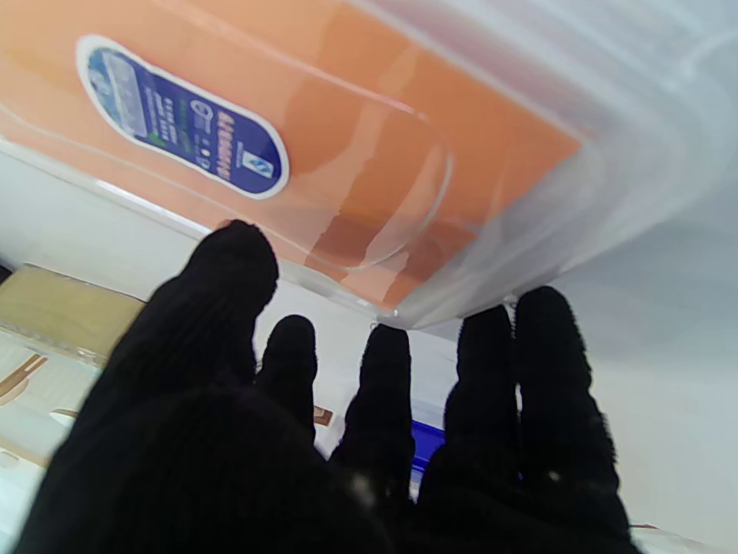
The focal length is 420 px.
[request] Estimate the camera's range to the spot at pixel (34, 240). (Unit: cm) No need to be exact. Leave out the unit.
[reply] 28
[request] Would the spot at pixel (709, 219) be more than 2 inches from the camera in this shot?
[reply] yes
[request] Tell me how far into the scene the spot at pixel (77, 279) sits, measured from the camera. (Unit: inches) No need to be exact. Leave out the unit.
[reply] 13
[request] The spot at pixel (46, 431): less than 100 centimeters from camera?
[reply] yes
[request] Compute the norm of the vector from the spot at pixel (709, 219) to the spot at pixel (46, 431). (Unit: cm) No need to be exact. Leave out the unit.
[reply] 71
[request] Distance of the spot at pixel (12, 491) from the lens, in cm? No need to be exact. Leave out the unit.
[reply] 50
